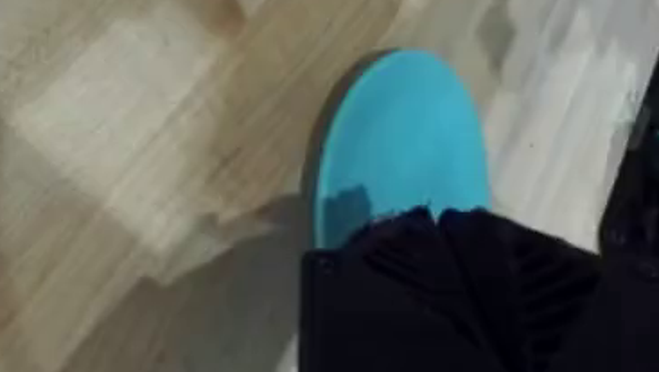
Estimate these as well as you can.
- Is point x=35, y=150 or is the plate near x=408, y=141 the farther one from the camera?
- The plate near x=408, y=141
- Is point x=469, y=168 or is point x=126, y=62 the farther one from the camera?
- Point x=469, y=168
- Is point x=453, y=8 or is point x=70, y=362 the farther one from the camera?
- Point x=453, y=8
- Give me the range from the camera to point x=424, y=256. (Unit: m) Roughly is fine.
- 0.17 metres
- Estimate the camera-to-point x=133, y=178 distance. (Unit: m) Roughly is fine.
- 0.16 metres
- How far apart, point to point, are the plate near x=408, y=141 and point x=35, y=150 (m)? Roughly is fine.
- 0.15 metres
